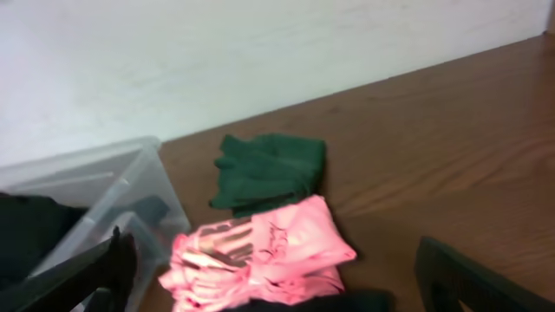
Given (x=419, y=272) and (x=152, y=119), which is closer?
(x=419, y=272)

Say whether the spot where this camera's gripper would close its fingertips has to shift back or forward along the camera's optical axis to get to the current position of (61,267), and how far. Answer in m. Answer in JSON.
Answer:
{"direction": "back", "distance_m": 0.027}

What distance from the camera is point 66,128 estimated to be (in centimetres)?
67.9

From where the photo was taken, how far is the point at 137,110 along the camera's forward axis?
65.0 cm

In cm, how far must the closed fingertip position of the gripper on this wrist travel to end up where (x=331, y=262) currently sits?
17.4

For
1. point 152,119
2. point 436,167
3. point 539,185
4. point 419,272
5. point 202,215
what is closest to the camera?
point 419,272

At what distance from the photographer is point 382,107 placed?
505 millimetres

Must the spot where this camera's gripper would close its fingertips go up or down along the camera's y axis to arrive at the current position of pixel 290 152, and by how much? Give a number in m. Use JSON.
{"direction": "up", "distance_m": 0.037}

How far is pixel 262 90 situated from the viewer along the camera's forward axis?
24.42 inches

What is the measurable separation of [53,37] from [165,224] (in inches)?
19.56

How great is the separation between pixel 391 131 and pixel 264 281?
30.3cm

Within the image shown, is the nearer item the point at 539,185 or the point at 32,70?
the point at 539,185

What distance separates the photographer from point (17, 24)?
0.545 metres

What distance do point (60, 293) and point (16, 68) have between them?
76.2cm

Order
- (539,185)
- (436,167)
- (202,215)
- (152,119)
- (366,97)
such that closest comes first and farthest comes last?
(539,185) → (436,167) → (202,215) → (366,97) → (152,119)

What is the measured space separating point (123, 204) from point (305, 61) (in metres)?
0.448

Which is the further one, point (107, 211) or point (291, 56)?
point (291, 56)

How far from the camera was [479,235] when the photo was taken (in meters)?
0.257

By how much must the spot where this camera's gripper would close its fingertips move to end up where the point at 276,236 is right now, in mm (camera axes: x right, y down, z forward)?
(1, 48, 190)

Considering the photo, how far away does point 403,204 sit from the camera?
31.2 centimetres

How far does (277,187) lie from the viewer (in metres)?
0.323

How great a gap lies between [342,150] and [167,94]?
41.5 cm

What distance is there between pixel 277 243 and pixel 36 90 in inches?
26.73

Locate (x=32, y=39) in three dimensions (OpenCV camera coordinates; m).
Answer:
(-0.487, -0.232, 0.561)

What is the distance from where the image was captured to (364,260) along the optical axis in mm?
272

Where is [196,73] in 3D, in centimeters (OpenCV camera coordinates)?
(-16.8, -17.4, 59.9)

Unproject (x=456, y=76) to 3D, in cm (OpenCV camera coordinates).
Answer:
(33.7, -14.5, 51.7)
